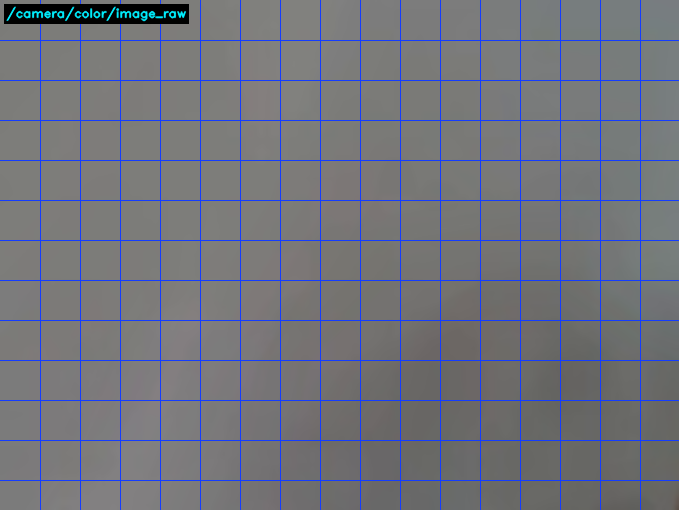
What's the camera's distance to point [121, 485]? ~50.5 centimeters.
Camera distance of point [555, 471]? ~59.7 centimeters.
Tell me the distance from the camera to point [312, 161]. ~53.3 centimeters.
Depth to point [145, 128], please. ~50.0 centimeters.
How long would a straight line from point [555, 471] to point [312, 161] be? ~29.2 centimeters.
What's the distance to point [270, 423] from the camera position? ~53.1 centimeters.
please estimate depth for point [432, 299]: ~56.3 centimeters.
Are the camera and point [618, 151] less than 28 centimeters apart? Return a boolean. False
